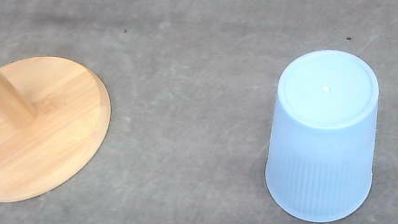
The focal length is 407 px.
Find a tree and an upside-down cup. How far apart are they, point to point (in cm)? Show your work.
Tree: pixel (29, 127), depth ≈ 35.9 cm
Upside-down cup: pixel (322, 135), depth ≈ 22.5 cm
Difference across the image ≈ 23.4 cm
Depth difference = 35.9 − 22.5 = 13.4 cm
Distance = √(difference across the image² + depth difference²) = √(23.4² + 13.4²) = 27.0 cm
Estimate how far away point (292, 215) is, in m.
0.312
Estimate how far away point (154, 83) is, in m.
0.387
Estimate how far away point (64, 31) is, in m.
0.431
